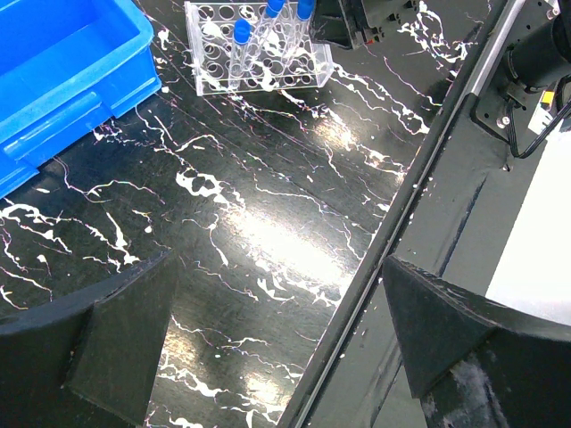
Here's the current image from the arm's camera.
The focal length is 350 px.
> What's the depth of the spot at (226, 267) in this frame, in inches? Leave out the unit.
13
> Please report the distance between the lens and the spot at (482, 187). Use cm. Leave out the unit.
40
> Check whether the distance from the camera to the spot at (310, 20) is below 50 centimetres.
Yes
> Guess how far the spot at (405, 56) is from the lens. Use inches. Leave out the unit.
16
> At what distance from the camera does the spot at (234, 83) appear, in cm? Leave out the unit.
35
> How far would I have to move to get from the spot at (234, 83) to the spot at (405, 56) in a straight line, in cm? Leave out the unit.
20
